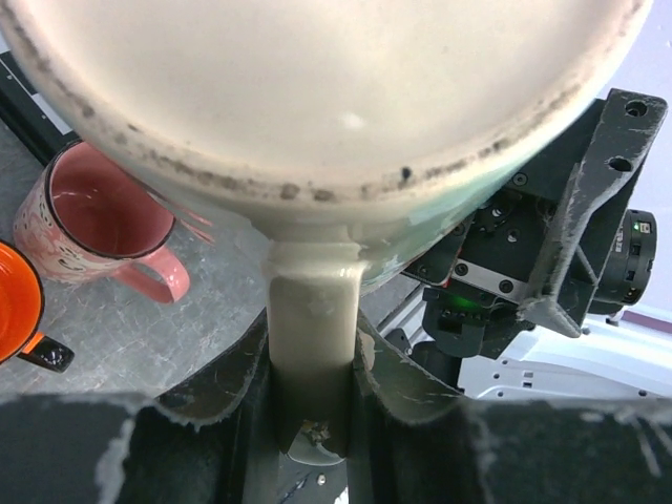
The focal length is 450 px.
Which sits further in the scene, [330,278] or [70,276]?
[70,276]

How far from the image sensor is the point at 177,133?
2.45 inches

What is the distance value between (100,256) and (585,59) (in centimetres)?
28.7

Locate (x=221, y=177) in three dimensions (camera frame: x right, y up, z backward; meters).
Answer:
(-0.016, 0.010, -0.062)

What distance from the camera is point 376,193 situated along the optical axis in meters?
0.062

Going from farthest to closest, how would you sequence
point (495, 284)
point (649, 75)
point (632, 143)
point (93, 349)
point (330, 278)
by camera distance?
point (649, 75) → point (93, 349) → point (495, 284) → point (632, 143) → point (330, 278)

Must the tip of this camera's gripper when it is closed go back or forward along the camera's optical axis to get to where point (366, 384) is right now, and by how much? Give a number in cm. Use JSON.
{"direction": "back", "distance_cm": 6.8}

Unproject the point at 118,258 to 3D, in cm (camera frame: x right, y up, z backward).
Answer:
(-14.2, -0.4, -29.0)

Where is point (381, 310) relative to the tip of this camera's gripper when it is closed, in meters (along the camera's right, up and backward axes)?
(0.072, -0.063, -0.498)

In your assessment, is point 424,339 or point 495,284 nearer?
point 495,284

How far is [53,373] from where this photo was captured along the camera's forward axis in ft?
1.148

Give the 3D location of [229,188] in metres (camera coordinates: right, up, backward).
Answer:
(-0.015, 0.009, -0.062)

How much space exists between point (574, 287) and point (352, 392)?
13.9cm

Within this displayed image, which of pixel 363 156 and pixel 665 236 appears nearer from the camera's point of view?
pixel 363 156

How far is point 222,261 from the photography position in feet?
1.572

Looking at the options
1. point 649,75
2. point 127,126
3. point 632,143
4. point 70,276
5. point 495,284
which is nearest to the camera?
point 127,126

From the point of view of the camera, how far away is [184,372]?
1.396ft

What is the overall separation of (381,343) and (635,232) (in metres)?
0.216

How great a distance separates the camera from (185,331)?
1.427ft

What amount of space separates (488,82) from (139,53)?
5.1 centimetres

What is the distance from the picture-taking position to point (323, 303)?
0.281 ft

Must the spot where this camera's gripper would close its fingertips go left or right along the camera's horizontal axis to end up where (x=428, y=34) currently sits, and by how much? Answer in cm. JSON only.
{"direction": "right", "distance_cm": 2.2}

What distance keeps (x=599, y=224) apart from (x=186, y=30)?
0.178 metres

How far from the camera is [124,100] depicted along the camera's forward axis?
6.2 cm

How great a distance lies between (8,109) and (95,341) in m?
0.200

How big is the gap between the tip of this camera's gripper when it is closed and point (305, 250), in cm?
7.5

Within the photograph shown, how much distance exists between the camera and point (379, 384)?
0.081 metres
